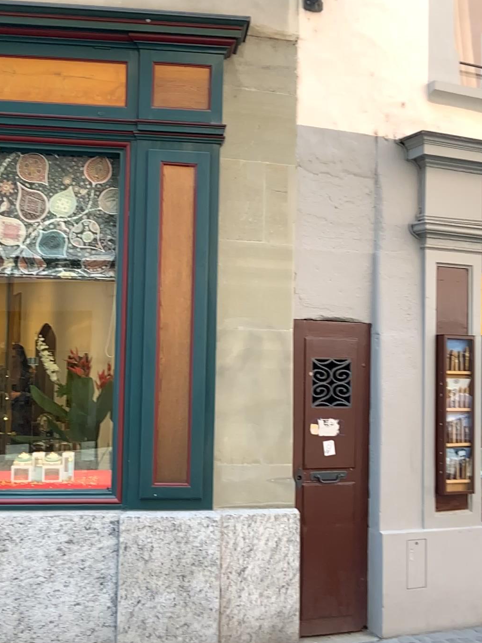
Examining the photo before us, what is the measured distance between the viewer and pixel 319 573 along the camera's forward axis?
456cm

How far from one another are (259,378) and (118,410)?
837mm

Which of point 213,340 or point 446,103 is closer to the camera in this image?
point 213,340

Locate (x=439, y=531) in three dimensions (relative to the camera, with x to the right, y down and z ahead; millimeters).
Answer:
(1255, 1325, 4770)

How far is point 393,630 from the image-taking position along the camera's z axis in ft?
14.9

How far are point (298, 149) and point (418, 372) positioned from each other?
5.17 ft

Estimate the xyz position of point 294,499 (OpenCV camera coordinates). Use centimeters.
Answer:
(32, 105, 444)

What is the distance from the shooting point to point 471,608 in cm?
479

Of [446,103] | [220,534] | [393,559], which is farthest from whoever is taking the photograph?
[446,103]

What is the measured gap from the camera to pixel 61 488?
168 inches

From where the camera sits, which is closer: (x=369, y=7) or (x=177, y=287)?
(x=177, y=287)

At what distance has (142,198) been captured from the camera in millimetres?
4317

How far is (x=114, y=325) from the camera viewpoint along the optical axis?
4330mm

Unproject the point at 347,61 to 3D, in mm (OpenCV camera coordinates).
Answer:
(670, -1638, 4797)

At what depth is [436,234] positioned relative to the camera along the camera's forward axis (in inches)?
191

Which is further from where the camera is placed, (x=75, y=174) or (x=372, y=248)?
(x=372, y=248)

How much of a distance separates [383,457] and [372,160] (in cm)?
186

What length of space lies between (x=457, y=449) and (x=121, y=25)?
3281 mm

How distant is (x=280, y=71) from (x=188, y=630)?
3306 mm

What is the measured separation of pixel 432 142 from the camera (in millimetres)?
4861

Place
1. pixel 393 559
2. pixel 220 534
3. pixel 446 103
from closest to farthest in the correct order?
pixel 220 534, pixel 393 559, pixel 446 103

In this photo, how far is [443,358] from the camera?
4.87m

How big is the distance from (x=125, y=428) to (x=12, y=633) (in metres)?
1.26
